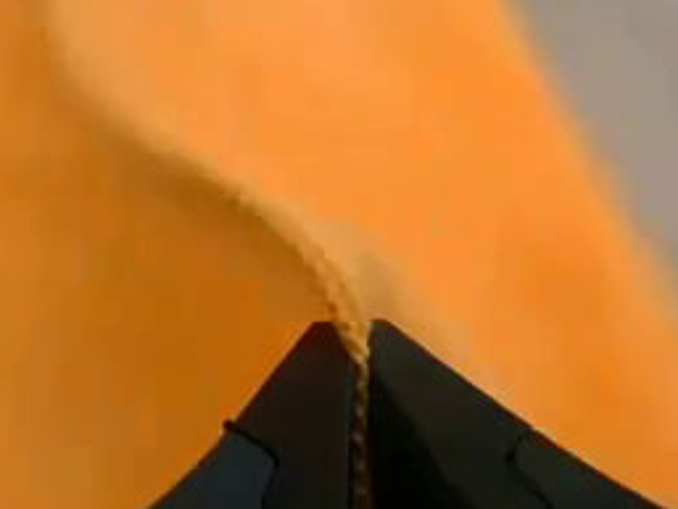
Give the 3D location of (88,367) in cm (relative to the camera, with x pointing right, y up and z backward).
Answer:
(-5.1, -2.3, -16.9)

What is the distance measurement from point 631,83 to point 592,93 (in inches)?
0.67

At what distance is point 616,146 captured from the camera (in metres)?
0.264

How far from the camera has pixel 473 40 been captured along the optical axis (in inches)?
10.21

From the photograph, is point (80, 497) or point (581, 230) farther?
point (581, 230)

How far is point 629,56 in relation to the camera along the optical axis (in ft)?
0.963

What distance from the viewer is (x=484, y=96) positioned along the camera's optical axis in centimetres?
24.5

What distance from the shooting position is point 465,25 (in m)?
0.263

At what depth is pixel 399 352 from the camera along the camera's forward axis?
0.311 feet

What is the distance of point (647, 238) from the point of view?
243 mm

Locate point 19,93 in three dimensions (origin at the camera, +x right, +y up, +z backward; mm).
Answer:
(-81, 40, -207)

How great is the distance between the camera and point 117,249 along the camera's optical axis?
0.599 feet

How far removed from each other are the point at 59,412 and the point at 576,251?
0.129 m

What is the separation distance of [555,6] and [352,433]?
0.849 feet

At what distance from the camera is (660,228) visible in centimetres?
24.7

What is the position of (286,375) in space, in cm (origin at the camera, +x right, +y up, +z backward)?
(-0.6, -1.2, -8.8)

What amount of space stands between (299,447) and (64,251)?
0.415 ft

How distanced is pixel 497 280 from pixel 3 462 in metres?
0.115

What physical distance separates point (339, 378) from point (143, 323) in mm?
95
